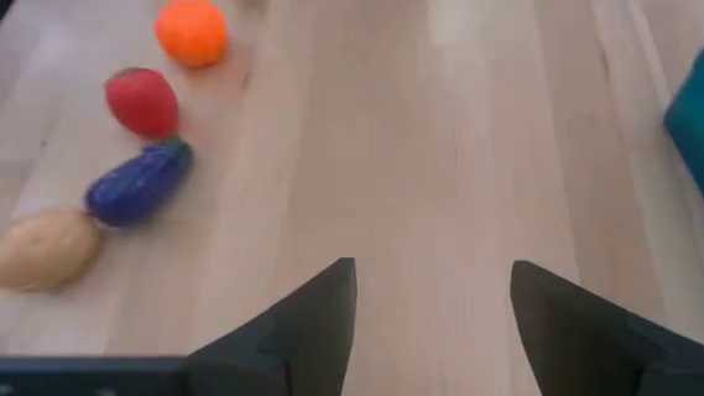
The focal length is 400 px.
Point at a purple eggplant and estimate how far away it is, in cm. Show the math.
Pixel: (128, 193)
Opposite edges: (95, 217), (191, 151)
Size in pixels = sqrt((191 - 95)**2 + (217 - 151)**2) = 116 px
Real size ~ 7.0 cm
Depth = focal length * real size / size in pixels = 400 * 7.0 / 116 = 24.1 cm
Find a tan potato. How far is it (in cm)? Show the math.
Pixel: (51, 241)
Opposite edges: (50, 209), (50, 288)
Size in pixels = 288 - 209 = 79 px
Real size ~ 4.7 cm
Depth = focal length * real size / size in pixels = 400 * 4.7 / 79 = 23.8 cm
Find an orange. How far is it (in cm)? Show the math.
Pixel: (191, 24)
Opposite edges: (156, 34), (225, 34)
Size in pixels = 225 - 156 = 69 px
Real size ~ 5.0 cm
Depth = focal length * real size / size in pixels = 400 * 5.0 / 69 = 29.0 cm
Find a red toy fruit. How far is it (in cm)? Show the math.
Pixel: (139, 92)
Opposite edges: (141, 68), (141, 135)
Size in pixels = 135 - 68 = 67 px
Real size ~ 4.5 cm
Depth = focal length * real size / size in pixels = 400 * 4.5 / 67 = 26.9 cm
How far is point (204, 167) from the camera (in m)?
0.286
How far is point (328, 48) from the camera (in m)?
0.334
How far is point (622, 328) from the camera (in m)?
0.069
